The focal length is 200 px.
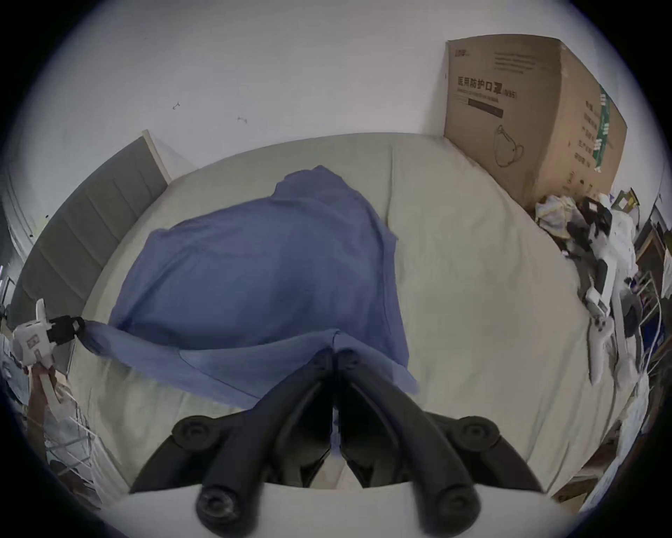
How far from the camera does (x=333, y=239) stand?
0.32m

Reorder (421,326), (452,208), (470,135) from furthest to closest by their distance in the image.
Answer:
(470,135), (452,208), (421,326)

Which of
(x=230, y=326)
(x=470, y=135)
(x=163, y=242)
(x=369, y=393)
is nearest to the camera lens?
(x=369, y=393)

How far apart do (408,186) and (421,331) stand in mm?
333

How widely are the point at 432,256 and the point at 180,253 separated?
49.4 centimetres

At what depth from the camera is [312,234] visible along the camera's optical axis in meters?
0.33

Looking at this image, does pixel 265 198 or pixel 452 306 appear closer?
pixel 452 306

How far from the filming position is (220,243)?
13.91 inches

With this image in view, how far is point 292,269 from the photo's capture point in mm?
291

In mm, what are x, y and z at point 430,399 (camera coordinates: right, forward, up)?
(102, 167, -139)

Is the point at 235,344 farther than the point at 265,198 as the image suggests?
No

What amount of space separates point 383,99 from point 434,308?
85.8cm

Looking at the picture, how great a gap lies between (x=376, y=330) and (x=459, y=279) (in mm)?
148

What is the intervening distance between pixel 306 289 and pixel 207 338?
0.16m

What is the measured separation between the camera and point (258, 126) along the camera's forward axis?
0.70 metres

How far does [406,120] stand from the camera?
0.68 metres

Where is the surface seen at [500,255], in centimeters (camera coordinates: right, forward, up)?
(28.8, 26.9, 2.5)

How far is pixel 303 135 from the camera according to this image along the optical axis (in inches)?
29.66

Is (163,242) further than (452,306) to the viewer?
Yes

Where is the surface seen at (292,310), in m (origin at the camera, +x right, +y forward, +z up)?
(-0.056, 0.251, -0.053)

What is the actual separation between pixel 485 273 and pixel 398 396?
28.5 cm

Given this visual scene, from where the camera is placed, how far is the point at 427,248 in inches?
11.54

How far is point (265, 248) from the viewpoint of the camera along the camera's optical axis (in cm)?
32.9
